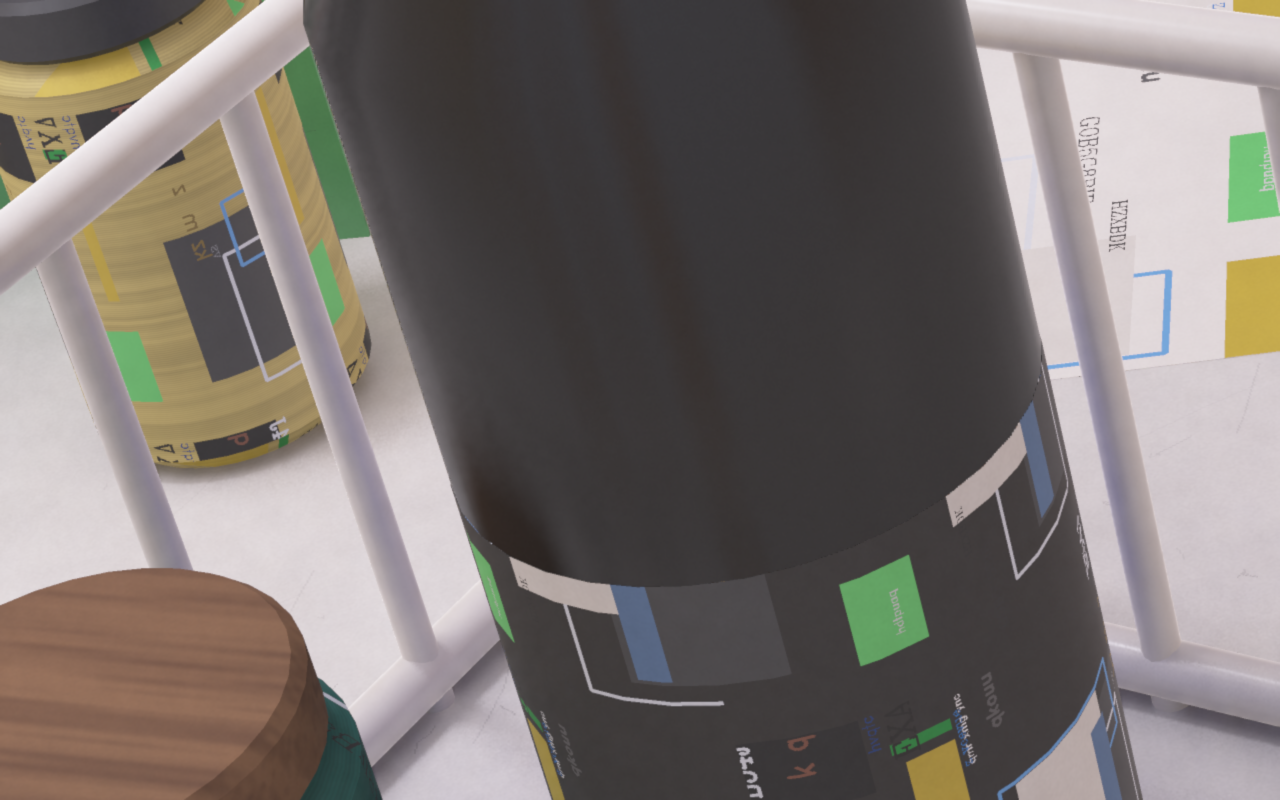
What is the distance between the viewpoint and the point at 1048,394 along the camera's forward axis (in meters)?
0.589

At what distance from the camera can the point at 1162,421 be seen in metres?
0.841

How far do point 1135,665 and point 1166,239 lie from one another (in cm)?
16.3

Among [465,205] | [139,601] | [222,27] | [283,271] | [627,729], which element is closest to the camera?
[465,205]

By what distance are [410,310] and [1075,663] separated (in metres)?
0.113

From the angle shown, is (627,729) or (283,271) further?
(283,271)

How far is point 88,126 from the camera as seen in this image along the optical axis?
859mm

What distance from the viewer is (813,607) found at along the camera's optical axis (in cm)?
56.3

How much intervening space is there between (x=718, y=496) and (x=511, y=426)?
0.098 feet

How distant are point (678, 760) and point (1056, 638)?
58mm

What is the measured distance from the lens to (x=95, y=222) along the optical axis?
873 millimetres

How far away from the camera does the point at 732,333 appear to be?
0.539 meters

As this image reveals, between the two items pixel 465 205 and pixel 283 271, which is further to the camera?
pixel 283 271

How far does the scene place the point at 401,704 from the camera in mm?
804

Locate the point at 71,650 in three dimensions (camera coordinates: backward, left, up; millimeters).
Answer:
(-617, 85, -38)

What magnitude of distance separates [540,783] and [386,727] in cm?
3.4

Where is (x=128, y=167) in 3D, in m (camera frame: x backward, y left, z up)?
(-0.719, 0.089, 0.041)

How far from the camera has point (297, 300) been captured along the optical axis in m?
0.765

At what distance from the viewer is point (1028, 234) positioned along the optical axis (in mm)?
912

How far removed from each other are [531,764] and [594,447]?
25.3 cm

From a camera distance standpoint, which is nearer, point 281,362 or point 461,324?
point 461,324

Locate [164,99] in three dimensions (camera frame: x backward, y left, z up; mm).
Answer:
(-728, 84, 53)

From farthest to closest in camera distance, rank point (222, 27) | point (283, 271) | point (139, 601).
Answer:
1. point (222, 27)
2. point (283, 271)
3. point (139, 601)
